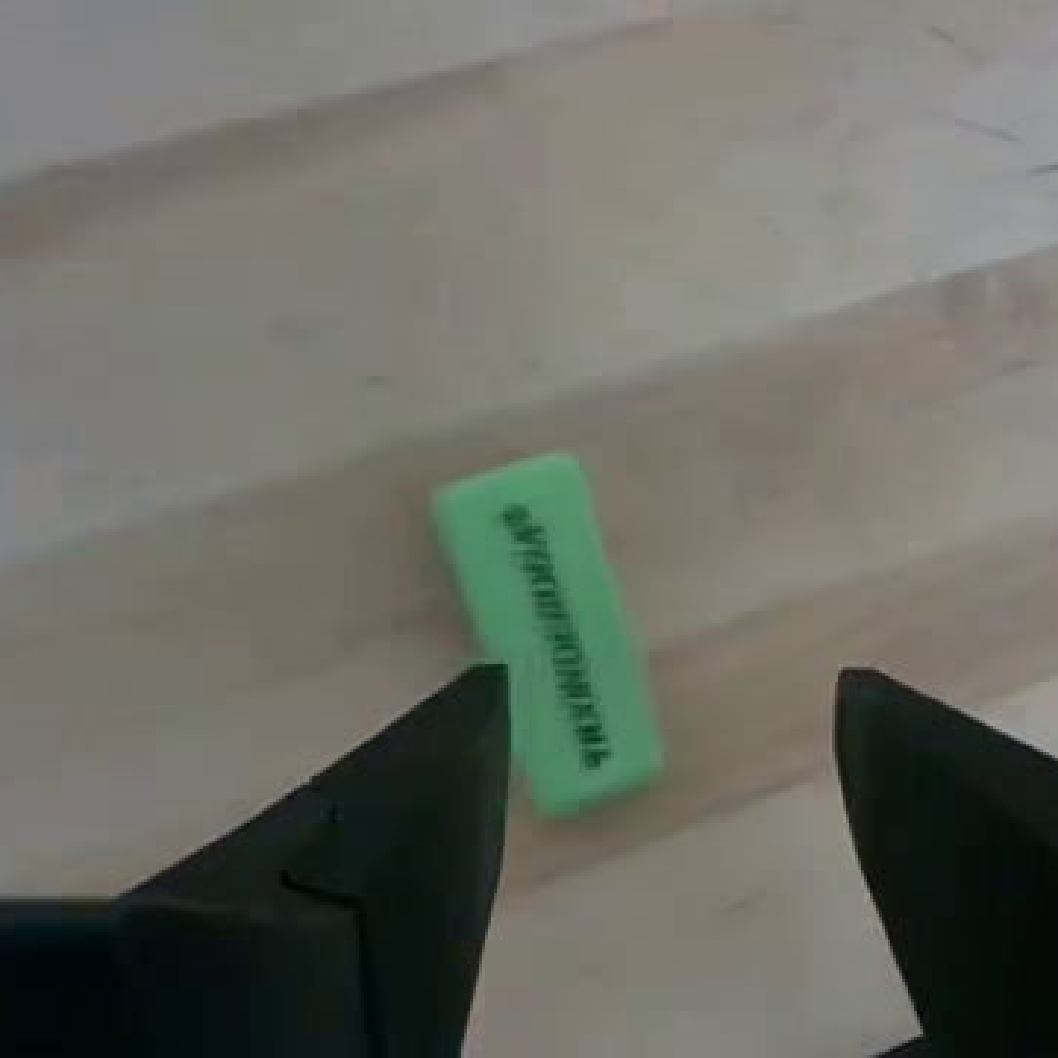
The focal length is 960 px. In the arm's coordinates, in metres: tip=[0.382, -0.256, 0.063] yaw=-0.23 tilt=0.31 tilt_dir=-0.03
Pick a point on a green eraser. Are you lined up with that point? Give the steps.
Green eraser: at (553, 630)
Where the gripper would land: (582, 598)
Offset right in the image ≈ -0.004 m
Offset up in the image ≈ -0.004 m
Image right, in the arm's axes = (cos(yaw), sin(yaw)) = (cos(-0.23), sin(-0.23)) = (0.974, -0.228)
Image up, in the arm's axes = (-sin(yaw), cos(yaw)) = (0.228, 0.974)
Move = offset right * image right + offset up * image up = -0.004 * (0.974, -0.228) + (-0.004) * (0.228, 0.974) = (-0.005, -0.003) m
New position = tip + move = (0.382, -0.256) + (-0.005, -0.003) = (0.377, -0.259) m
Distance to move = sqrt((-0.005)^2 + (-0.003)^2) = 0.006 m
Lined up (within 0.02 m)? 0.006 < 0.02, so yes
